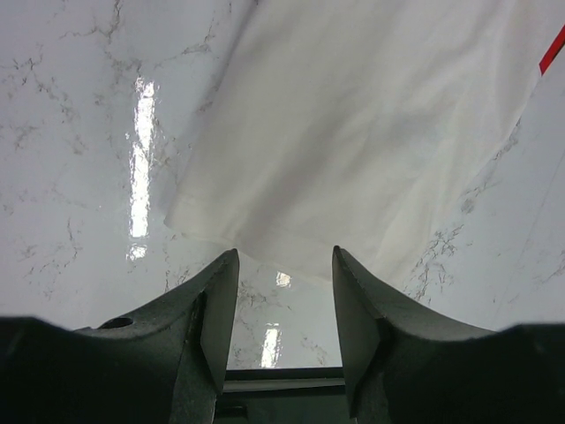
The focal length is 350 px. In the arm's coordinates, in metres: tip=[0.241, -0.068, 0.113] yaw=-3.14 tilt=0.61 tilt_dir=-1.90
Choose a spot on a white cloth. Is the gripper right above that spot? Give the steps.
White cloth: pixel (357, 112)
Spot straight below the gripper: (252, 196)
Offset right in the image ≈ 0.076 m
Offset up in the image ≈ 0.058 m
Image right, in the arm's axes = (cos(yaw), sin(yaw)) = (cos(-3.14), sin(-3.14)) = (-1.000, -0.002)
Image up, in the arm's axes = (-sin(yaw), cos(yaw)) = (0.002, -1.000)
Move = offset right × image right + offset up × image up = 0.076 × (-1.000, -0.002) + 0.058 × (0.002, -1.000) = (-0.076, -0.058) m
New position = tip + move = (0.241, -0.068) + (-0.076, -0.058) = (0.165, -0.126) m
Distance to move = √((-0.076)² + (-0.058)²) = 0.096 m
Lined up (within 0.02 m)? 0.096 ≥ 0.02, so no
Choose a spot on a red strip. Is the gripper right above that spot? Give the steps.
Red strip: pixel (552, 53)
Spot straight below the gripper: (252, 196)
Offset right in the image ≈ 0.229 m
Offset up in the image ≈ 0.100 m
Image right, in the arm's axes = (cos(yaw), sin(yaw)) = (cos(-3.14), sin(-3.14)) = (-1.000, -0.002)
Image up, in the arm's axes = (-sin(yaw), cos(yaw)) = (0.002, -1.000)
Move = offset right × image right + offset up × image up = 0.229 × (-1.000, -0.002) + 0.100 × (0.002, -1.000) = (-0.229, -0.100) m
New position = tip + move = (0.241, -0.068) + (-0.229, -0.100) = (0.012, -0.168) m
Distance to move = √((-0.229)² + (-0.100)²) = 0.250 m
Lined up (within 0.02 m)? 0.250 ≥ 0.02, so no
